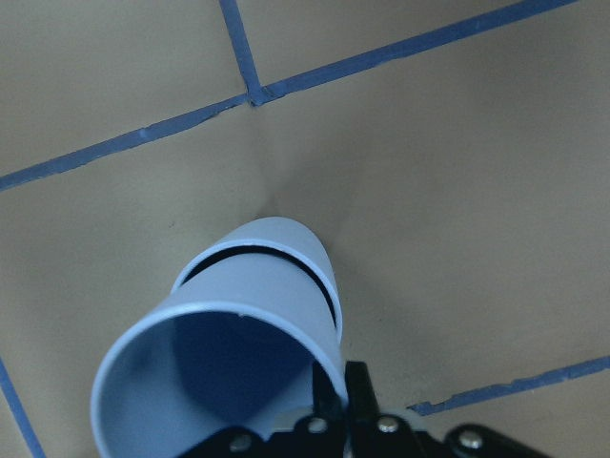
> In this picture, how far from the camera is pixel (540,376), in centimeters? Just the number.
30
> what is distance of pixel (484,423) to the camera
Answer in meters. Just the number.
0.31
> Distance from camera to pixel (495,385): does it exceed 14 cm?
Yes.
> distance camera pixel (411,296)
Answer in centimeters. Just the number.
30
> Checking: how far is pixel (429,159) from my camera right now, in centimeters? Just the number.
28
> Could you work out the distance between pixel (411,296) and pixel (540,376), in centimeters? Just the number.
11
